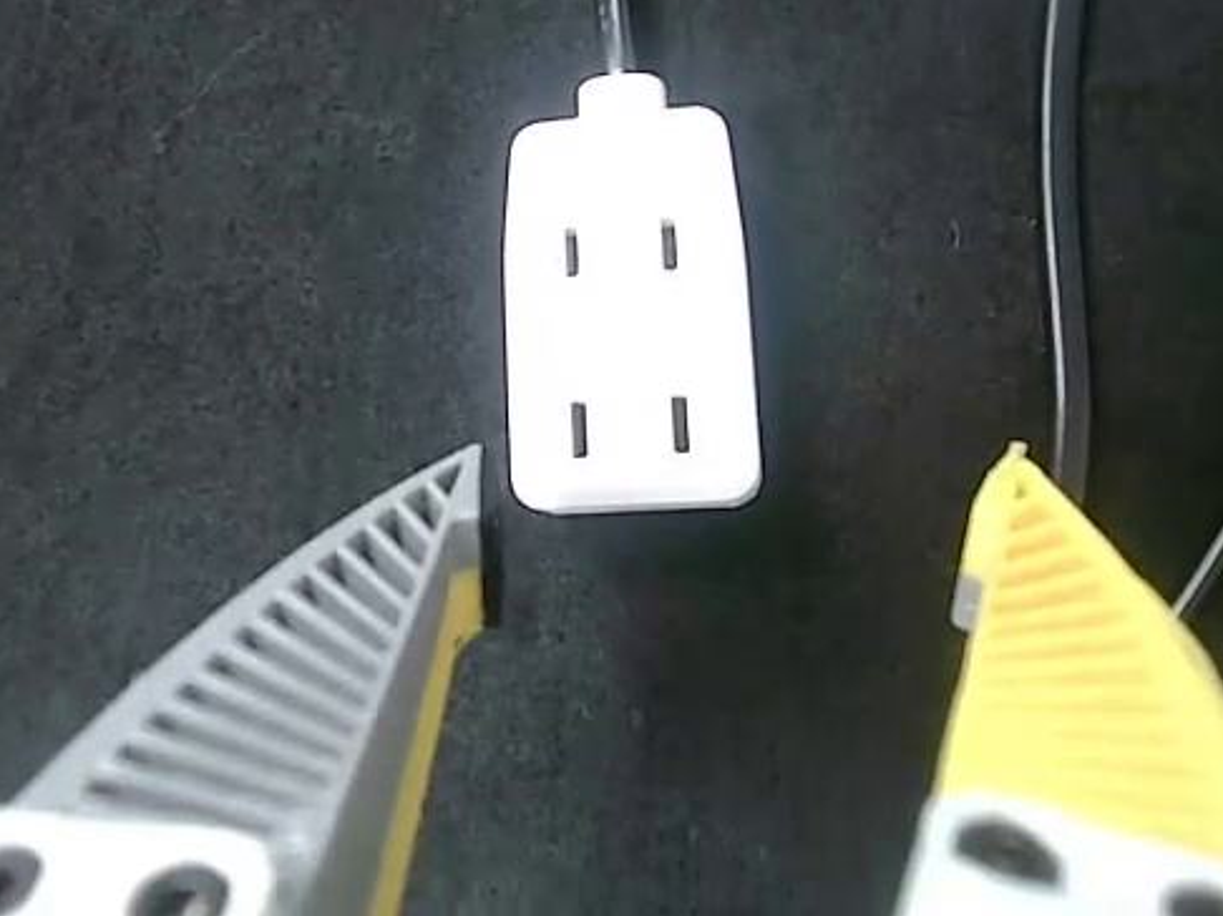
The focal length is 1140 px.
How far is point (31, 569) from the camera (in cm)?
15.9
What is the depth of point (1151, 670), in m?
0.09
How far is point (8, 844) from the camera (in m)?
0.07
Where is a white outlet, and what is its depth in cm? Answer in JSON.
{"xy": [632, 391], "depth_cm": 13.3}
